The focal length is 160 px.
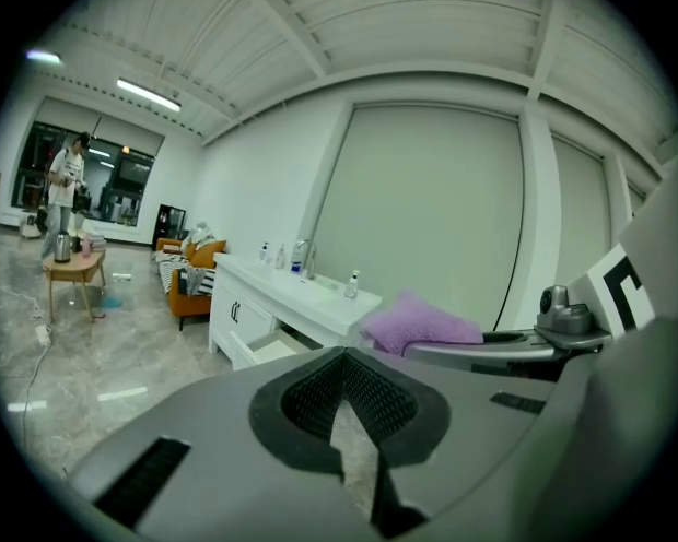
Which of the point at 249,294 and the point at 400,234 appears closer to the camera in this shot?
the point at 249,294

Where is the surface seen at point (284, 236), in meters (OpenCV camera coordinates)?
(-0.455, -0.288, 1.337)

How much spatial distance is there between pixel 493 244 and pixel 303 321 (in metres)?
1.218

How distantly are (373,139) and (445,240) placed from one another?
3.520 ft

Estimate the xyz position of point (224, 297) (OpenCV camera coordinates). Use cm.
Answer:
(-71.9, 17.2, 92.5)

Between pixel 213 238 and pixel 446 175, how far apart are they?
8.506ft

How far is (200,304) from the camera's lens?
119.5 centimetres

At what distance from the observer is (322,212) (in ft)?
4.565

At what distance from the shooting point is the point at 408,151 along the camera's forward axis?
1073 mm

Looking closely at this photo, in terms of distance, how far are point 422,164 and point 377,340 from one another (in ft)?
4.508

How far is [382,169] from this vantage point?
1166mm

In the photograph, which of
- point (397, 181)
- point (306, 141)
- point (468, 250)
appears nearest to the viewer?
point (468, 250)

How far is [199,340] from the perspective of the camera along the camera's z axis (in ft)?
3.618

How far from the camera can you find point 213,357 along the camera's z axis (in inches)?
39.80

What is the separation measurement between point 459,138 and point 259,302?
178.5cm

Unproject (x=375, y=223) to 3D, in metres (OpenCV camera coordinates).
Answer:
(0.271, -0.354, 1.182)

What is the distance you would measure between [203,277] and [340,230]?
1.216 m

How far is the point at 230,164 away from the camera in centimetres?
198.6

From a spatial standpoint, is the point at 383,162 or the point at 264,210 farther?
the point at 264,210

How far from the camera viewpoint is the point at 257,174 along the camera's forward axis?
1.612 metres

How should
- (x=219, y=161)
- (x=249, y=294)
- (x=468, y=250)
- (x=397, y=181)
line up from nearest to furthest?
(x=249, y=294) < (x=468, y=250) < (x=397, y=181) < (x=219, y=161)

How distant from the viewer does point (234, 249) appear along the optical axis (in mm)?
1683

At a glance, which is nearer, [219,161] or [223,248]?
[223,248]
